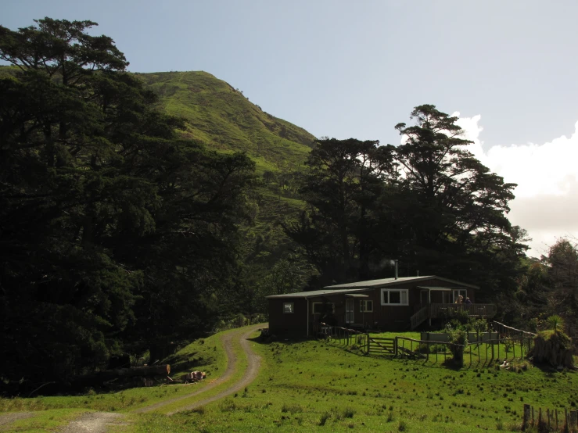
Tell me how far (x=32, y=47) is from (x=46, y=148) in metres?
8.37

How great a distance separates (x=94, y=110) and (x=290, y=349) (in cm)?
1815

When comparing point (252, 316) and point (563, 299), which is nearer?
point (563, 299)

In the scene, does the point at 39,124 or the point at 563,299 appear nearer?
the point at 39,124

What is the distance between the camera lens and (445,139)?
59719mm

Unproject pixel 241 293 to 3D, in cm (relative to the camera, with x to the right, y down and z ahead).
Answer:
(-420, 679, 4612)

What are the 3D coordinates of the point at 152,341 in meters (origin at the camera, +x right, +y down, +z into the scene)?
(-9.01, 8.27, 34.47)

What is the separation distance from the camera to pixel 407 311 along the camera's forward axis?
41625 mm

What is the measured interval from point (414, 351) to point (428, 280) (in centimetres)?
1567

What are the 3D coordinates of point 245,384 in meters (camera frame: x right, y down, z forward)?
(-1.98, 7.72, 24.08)

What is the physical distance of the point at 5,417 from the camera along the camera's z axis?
14.7 metres

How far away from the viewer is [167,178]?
116ft

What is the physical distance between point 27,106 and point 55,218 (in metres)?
6.01

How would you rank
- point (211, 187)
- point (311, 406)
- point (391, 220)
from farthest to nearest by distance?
point (391, 220) > point (211, 187) > point (311, 406)

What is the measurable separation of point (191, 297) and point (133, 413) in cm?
1868

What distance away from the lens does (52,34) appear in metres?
32.2

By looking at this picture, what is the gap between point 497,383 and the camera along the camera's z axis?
22703 millimetres

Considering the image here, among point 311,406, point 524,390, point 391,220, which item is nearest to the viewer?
point 311,406

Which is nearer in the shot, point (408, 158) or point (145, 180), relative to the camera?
point (145, 180)

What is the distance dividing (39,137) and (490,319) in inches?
1387

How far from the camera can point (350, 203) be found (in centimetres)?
6500

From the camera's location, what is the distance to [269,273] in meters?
67.8

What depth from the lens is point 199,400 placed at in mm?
20391
